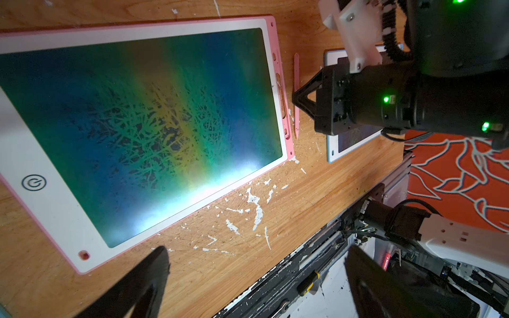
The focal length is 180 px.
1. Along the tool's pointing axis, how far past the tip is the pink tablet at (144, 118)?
11.0 cm
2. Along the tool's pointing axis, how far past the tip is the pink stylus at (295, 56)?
23.5 cm
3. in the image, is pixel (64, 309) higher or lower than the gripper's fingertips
lower
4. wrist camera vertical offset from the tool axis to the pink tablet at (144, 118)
3.9 cm up
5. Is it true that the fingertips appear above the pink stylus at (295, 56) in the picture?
no
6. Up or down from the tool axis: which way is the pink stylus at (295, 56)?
up
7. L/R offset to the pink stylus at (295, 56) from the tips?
5.9 cm right
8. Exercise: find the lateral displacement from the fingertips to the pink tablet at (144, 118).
11.0 cm left
